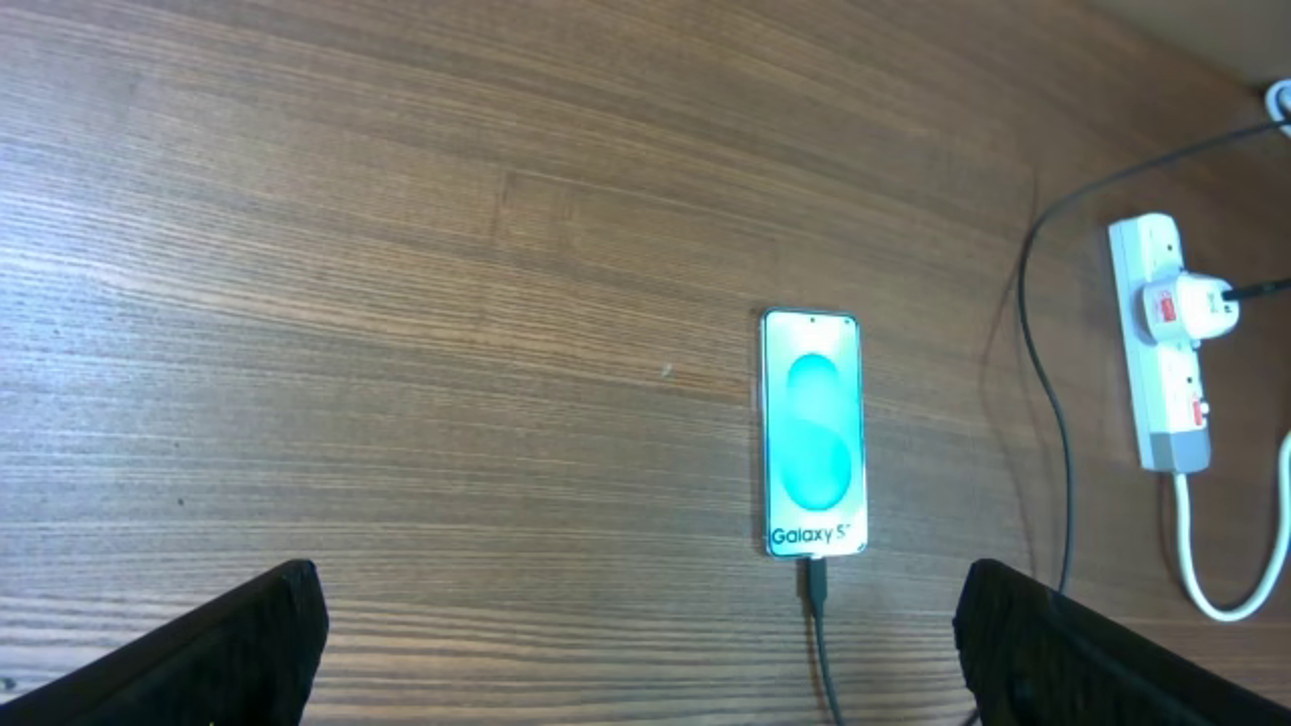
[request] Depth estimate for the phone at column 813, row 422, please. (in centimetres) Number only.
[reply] 39.3
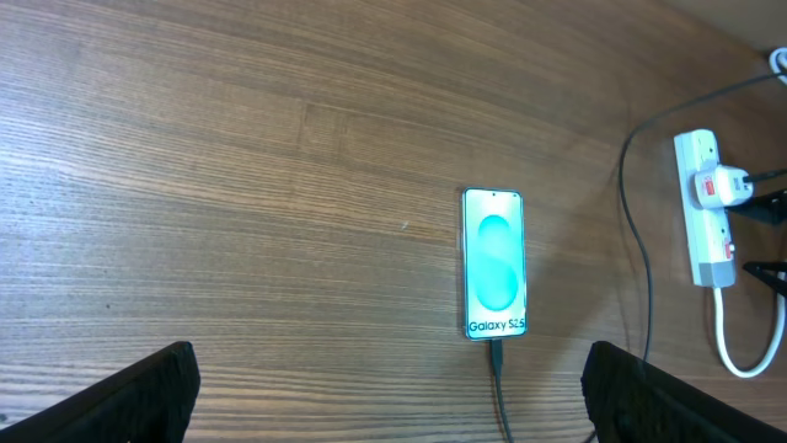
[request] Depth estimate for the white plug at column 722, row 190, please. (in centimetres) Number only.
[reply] 47.7
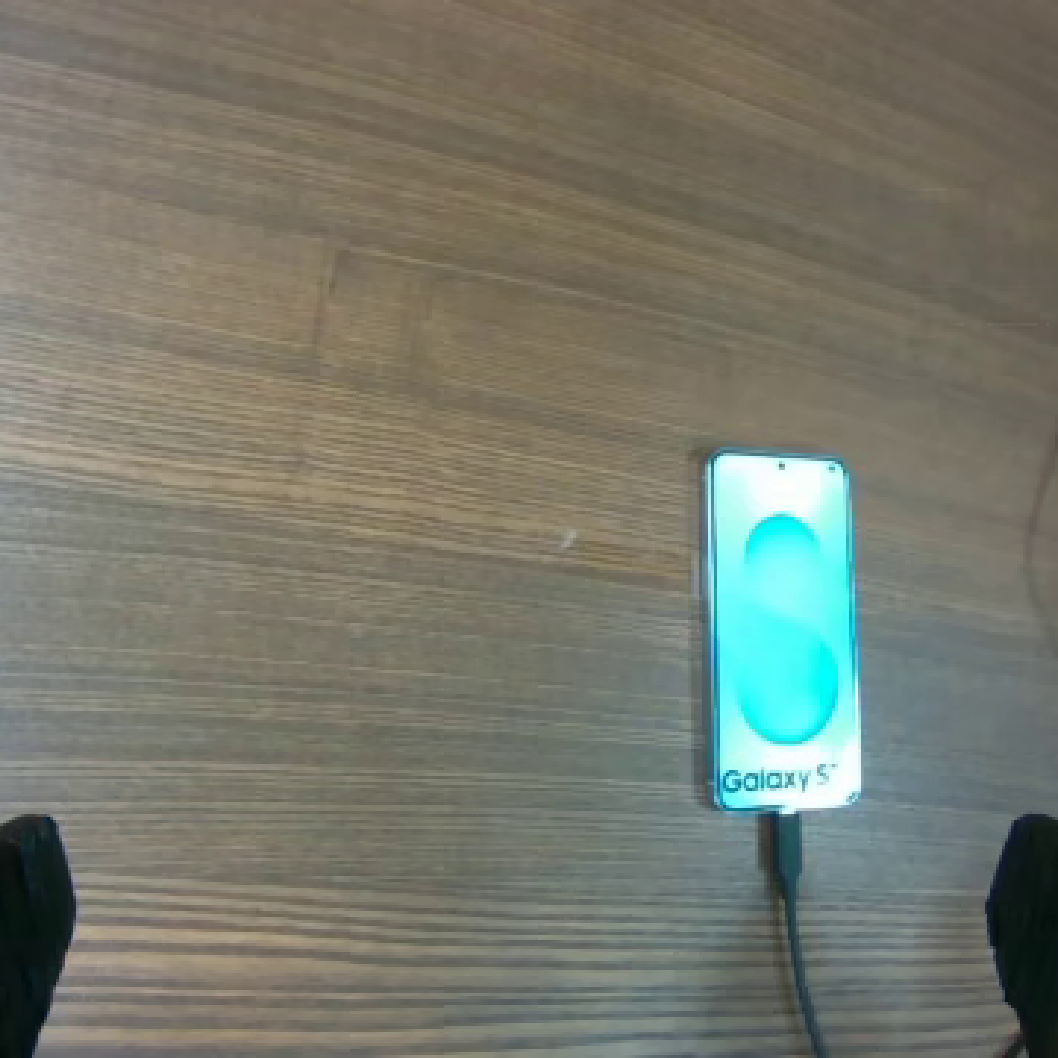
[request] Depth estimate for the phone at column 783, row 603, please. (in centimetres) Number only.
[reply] 39.3
